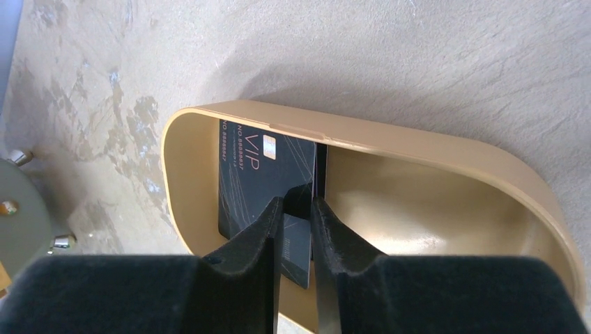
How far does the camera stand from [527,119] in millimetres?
108

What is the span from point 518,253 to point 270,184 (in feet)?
0.370

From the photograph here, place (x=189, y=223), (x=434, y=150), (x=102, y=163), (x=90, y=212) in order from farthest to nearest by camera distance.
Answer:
(x=90, y=212) > (x=102, y=163) > (x=189, y=223) > (x=434, y=150)

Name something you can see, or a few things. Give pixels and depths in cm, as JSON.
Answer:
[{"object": "credit cards", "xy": [254, 173], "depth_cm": 16.1}, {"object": "mustard tray", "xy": [418, 142], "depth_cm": 10.7}]

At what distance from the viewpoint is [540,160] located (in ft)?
0.361

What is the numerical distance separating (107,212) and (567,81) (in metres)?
0.432

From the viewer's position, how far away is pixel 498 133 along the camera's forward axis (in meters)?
0.115

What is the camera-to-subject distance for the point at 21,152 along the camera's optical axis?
0.466 meters

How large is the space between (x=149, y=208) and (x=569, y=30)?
0.324 metres

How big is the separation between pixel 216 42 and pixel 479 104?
146mm

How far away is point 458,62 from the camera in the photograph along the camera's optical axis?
115 millimetres

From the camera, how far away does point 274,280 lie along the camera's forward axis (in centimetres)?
9.4

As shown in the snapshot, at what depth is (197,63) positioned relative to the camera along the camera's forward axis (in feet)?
0.642

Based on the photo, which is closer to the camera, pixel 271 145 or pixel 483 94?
pixel 483 94

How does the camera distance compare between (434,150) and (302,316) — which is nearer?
(434,150)

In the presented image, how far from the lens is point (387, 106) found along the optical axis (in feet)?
0.444

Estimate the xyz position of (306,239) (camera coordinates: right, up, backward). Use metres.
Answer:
(0.003, -0.034, -0.153)

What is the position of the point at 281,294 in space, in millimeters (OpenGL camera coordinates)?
(-10, -66, -164)
